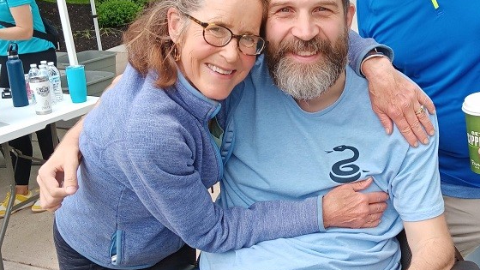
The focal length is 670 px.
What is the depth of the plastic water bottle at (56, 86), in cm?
459.4
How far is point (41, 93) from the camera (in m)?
4.246
